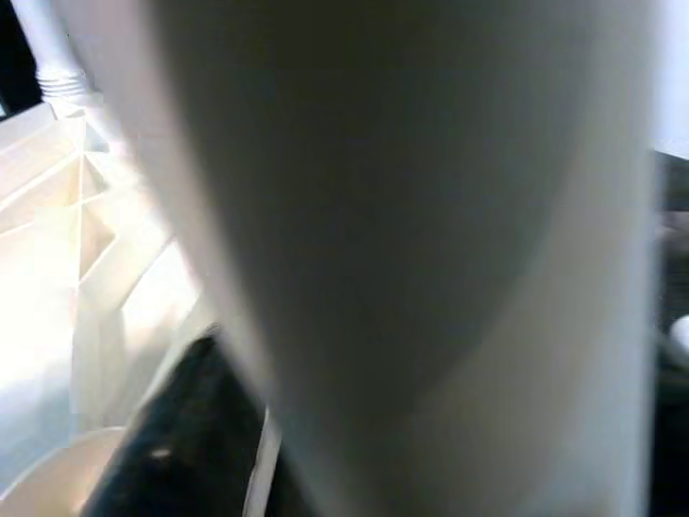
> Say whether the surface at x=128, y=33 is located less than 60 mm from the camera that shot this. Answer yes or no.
No.
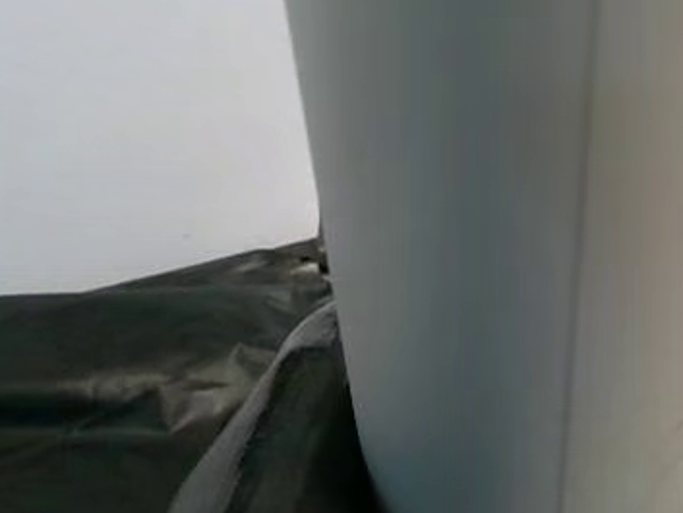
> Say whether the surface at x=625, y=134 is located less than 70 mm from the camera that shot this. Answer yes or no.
Yes.
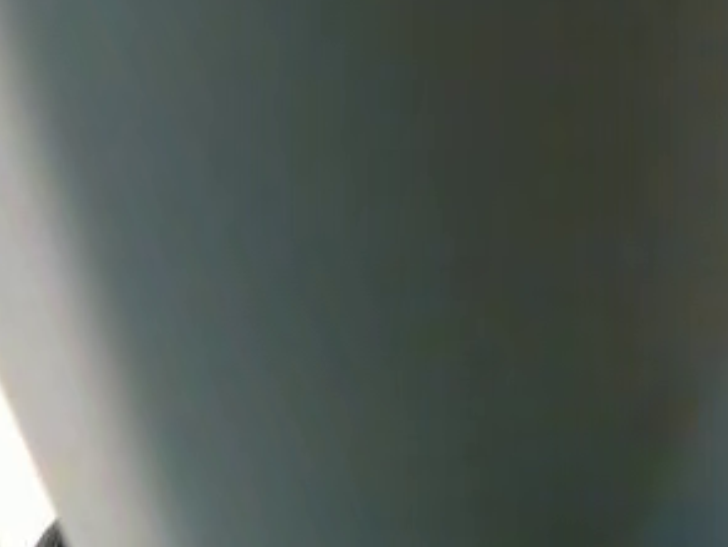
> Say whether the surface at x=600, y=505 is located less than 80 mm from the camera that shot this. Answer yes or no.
Yes.
